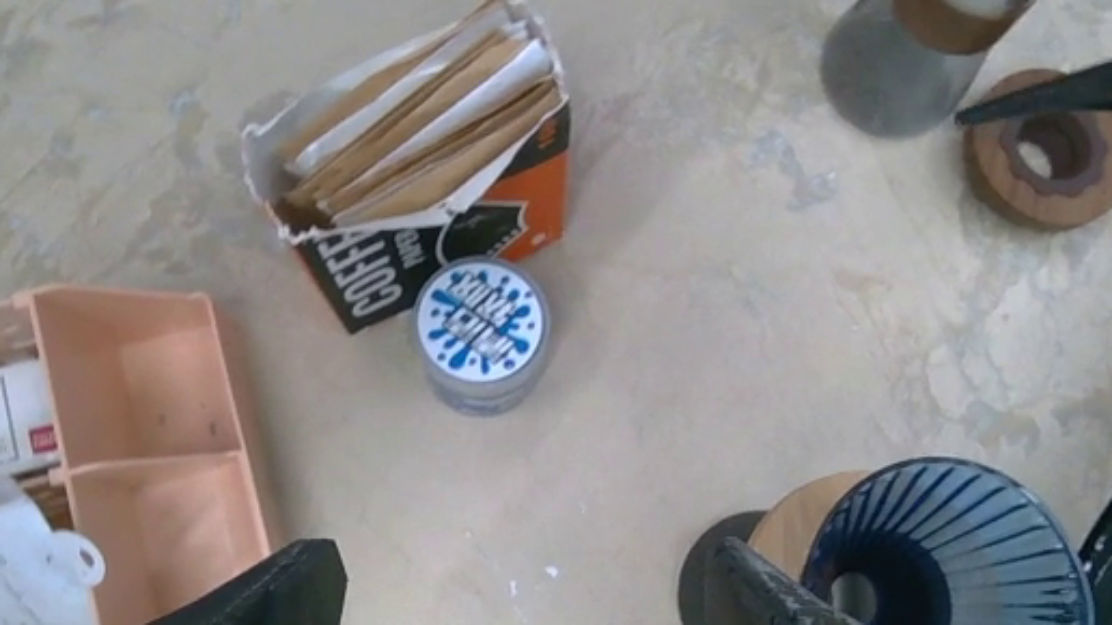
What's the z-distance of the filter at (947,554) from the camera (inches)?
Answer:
~12.1 inches
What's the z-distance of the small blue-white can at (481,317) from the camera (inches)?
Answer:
~15.6 inches
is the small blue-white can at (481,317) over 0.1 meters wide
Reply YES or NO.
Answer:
NO
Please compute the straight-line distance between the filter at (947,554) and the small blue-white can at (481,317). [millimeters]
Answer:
~223 millimeters
